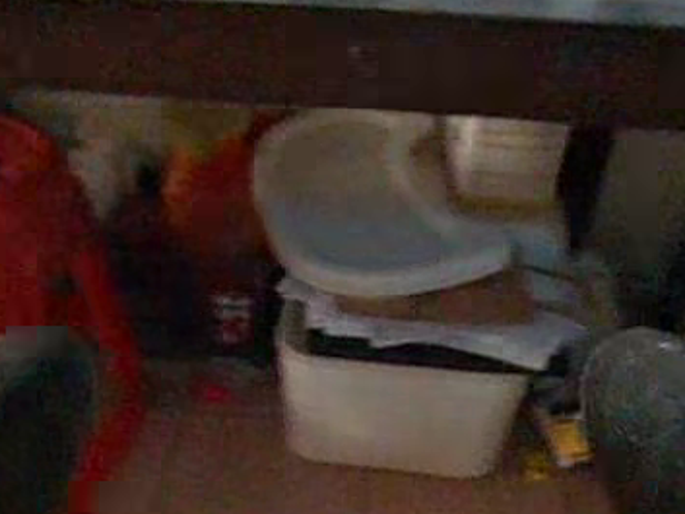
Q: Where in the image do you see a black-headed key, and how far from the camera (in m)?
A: no black-headed key visible
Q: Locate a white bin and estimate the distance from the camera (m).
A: (412,385), 0.92m
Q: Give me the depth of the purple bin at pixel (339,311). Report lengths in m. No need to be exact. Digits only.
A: not found
